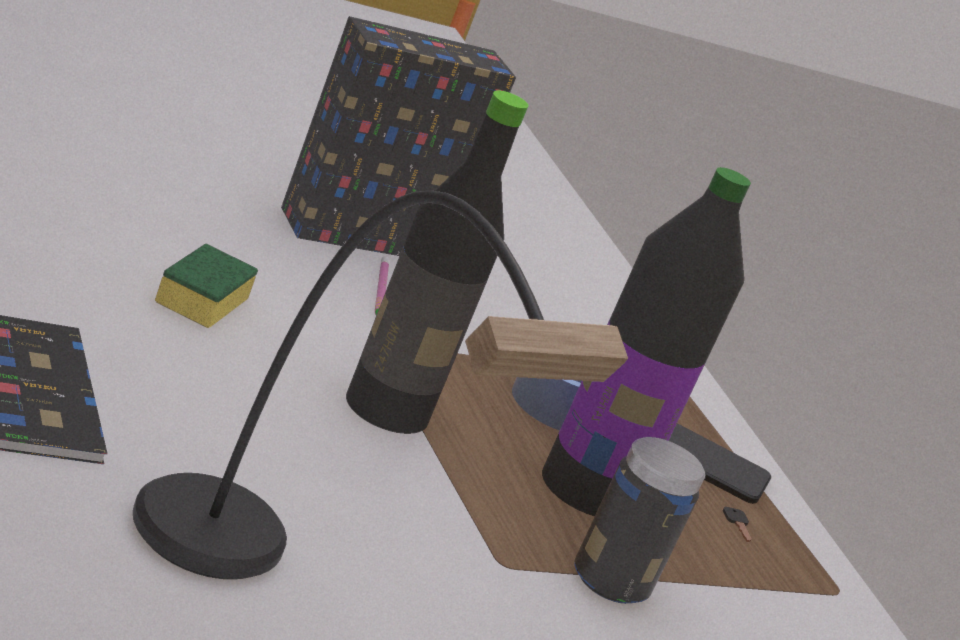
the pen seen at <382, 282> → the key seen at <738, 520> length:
0.42 m
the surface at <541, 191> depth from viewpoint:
2.25 m
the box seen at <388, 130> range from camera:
1.85 m
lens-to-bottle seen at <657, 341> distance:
1.53 m
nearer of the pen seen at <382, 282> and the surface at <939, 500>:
the pen seen at <382, 282>
